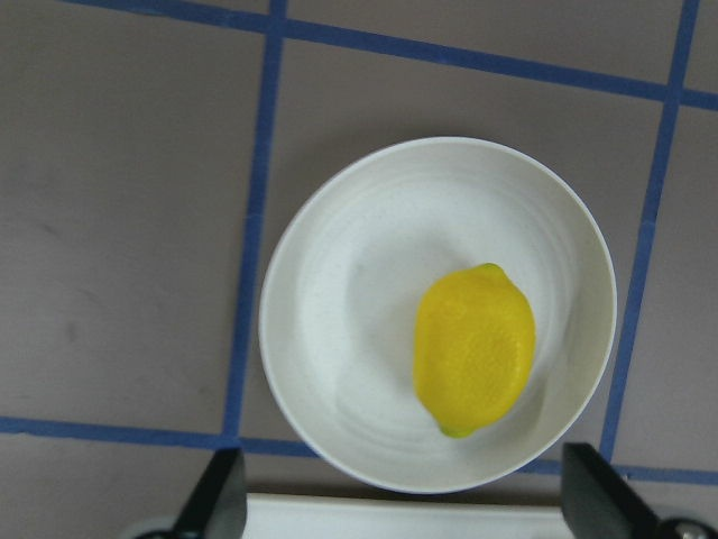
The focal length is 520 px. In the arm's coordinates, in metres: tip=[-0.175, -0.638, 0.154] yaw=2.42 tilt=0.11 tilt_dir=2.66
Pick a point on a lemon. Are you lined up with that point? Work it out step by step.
Lemon: pixel (475, 337)
Where the gripper would land: (355, 346)
Offset right in the picture ~ 0.053 m
Offset up in the picture ~ 0.015 m
Picture right, in the arm's axes = (cos(yaw), sin(yaw)) = (cos(2.42), sin(2.42)) = (-0.751, 0.661)
Picture up, in the arm's axes = (-sin(yaw), cos(yaw)) = (-0.661, -0.751)
Move = offset right * picture right + offset up * picture up = 0.053 * (-0.751, 0.661) + 0.015 * (-0.661, -0.751) = (-0.050, 0.024) m
New position = tip + move = (-0.175, -0.638) + (-0.050, 0.024) = (-0.225, -0.614) m
Length of the move = sqrt((-0.050)**2 + 0.024**2) = 0.055 m
Lined up (within 0.02 m)? 0.055 >= 0.02, so no
